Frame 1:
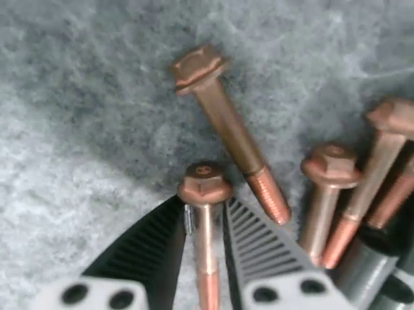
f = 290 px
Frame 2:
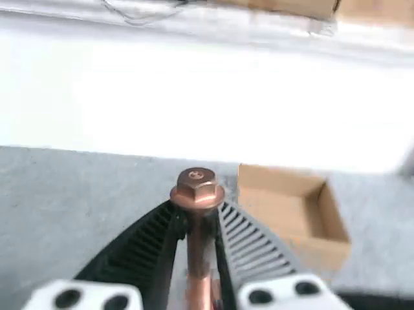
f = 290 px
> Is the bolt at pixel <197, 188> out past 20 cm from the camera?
no
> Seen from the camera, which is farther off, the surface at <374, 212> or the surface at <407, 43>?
the surface at <374, 212>
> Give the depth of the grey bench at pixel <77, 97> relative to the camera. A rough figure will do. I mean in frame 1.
about 9 cm
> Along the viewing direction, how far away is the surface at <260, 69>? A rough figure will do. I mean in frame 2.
about 48 cm
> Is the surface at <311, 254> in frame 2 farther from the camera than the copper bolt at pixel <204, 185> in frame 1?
yes
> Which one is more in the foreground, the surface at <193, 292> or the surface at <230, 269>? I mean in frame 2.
the surface at <230, 269>
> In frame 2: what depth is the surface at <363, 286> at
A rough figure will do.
about 39 cm
